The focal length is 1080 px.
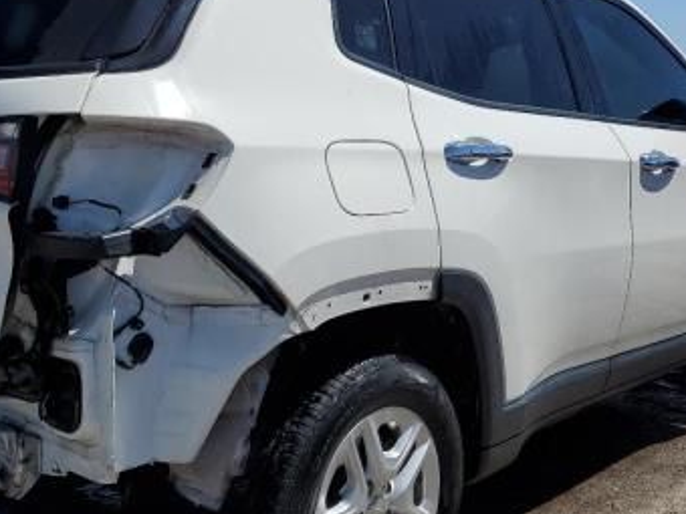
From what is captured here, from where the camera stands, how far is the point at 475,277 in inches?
121

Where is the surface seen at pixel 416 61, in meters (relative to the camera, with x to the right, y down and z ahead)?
(0.21, -0.56, 3.10)

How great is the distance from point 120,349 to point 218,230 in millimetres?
334

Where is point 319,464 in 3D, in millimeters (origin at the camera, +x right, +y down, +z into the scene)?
(-57, 509, 2634)

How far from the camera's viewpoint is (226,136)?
2.39m

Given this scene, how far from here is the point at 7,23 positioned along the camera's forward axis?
2.59 m

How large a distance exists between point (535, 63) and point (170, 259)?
1.84m

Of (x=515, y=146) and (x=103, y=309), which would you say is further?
(x=515, y=146)

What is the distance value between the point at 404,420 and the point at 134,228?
108 centimetres

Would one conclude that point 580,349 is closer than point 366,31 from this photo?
No

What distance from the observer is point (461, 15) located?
3.39 metres

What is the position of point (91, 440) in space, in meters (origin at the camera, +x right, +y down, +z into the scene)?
(-0.53, 0.39, 2.25)

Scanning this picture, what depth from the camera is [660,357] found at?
427 centimetres

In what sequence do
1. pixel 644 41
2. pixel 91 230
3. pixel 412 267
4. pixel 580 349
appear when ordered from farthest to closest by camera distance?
pixel 644 41 > pixel 580 349 > pixel 412 267 > pixel 91 230

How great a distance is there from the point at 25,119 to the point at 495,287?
1.50m

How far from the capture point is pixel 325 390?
2.70 metres

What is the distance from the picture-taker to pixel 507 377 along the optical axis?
3299 mm

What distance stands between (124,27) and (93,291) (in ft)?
2.06

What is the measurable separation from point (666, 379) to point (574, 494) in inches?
81.6

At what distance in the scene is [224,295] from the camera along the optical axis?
2.41 m

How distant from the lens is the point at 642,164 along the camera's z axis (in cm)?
396

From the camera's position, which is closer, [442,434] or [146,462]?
[146,462]

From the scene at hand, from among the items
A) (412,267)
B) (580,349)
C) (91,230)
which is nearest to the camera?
(91,230)
